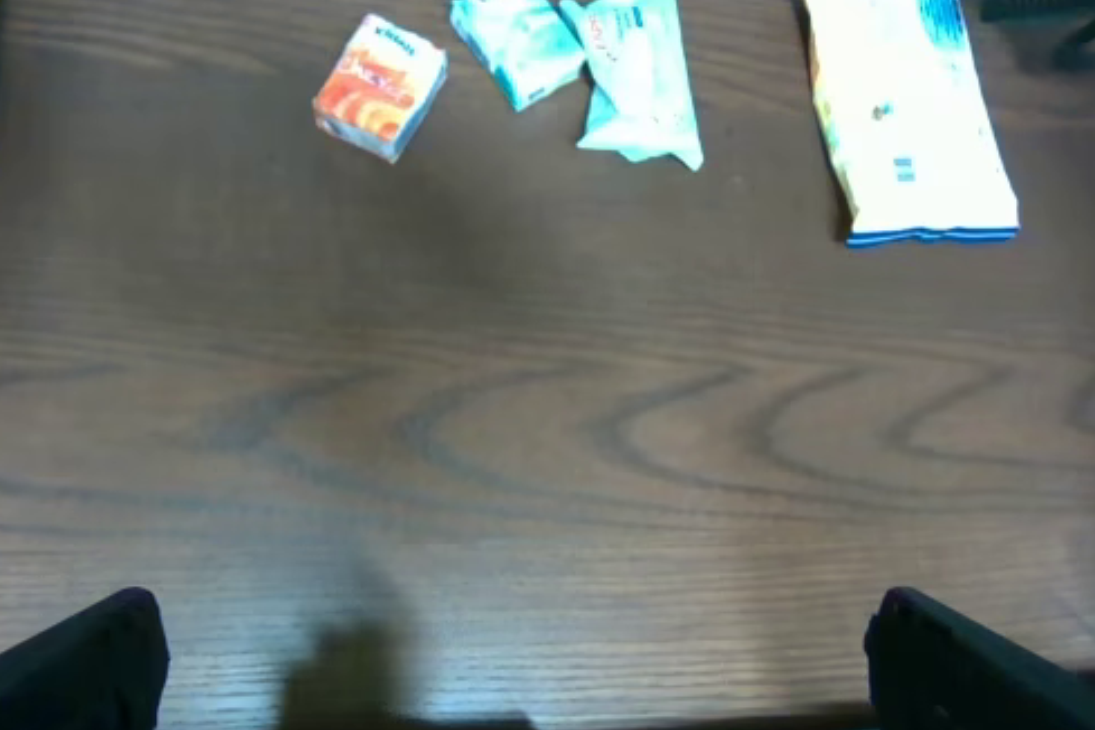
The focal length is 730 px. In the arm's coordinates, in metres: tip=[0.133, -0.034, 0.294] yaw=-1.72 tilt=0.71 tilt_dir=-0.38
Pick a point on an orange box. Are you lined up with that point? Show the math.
Orange box: pixel (386, 79)
Going straight down, the gripper lands at: (394, 570)
Gap right in the picture ≈ -0.018 m
Gap up in the picture ≈ 0.274 m
Picture right, in the arm's axes = (cos(yaw), sin(yaw)) = (cos(-1.72), sin(-1.72)) = (-0.149, -0.989)
Picture up, in the arm's axes = (-sin(yaw), cos(yaw)) = (0.989, -0.149)
Move = gap right * picture right + gap up * picture up = -0.018 * (-0.149, -0.989) + 0.274 * (0.989, -0.149) = (0.274, -0.023) m
Goal = tip + move = (0.133, -0.034) + (0.274, -0.023) = (0.407, -0.057) m
Length of the move = sqrt(0.274^2 + (-0.023)^2) = 0.275 m
Lined up (within 0.02 m)? 0.275 >= 0.02, so no
